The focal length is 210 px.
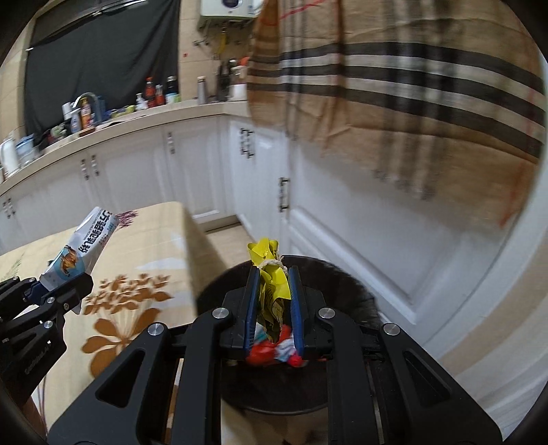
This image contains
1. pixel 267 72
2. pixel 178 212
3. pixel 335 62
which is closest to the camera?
pixel 335 62

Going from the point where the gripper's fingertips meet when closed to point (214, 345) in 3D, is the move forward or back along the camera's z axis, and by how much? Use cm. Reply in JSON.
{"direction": "back", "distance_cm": 6.9}

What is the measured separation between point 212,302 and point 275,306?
245 millimetres

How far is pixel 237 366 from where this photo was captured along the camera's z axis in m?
0.298

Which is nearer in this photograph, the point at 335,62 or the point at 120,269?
the point at 120,269

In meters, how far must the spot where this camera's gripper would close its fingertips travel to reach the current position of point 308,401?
0.210

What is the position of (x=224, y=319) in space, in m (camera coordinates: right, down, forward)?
(-0.019, 0.037, 0.073)

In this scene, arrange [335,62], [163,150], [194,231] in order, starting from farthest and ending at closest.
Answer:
[163,150]
[194,231]
[335,62]

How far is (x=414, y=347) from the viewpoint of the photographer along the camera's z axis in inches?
2.06

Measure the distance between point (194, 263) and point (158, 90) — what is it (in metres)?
1.556

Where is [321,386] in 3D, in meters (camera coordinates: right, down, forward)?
(0.065, 0.234, 0.223)

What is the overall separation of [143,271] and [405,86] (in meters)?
0.419

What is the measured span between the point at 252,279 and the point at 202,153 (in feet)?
3.576

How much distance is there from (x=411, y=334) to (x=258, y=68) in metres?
0.709

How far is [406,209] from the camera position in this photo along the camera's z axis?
303 mm

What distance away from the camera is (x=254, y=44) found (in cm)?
39.0

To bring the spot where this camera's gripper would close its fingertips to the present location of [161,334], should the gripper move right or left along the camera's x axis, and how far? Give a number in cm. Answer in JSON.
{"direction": "left", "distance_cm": 4.2}

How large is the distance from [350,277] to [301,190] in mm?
322

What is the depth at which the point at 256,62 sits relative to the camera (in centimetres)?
42.0

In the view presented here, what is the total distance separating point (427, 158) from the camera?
0.682 ft

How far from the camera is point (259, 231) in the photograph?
1.015 meters

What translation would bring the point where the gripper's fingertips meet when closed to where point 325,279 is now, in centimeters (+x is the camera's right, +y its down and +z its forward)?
(9.0, 6.8, 22.9)

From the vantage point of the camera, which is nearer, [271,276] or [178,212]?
[271,276]

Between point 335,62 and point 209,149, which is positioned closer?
point 335,62

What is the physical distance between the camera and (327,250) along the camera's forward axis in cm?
53.9

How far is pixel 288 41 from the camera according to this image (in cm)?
34.6

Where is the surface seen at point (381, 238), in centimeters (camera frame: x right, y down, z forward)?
(20.5, 3.3, 36.9)
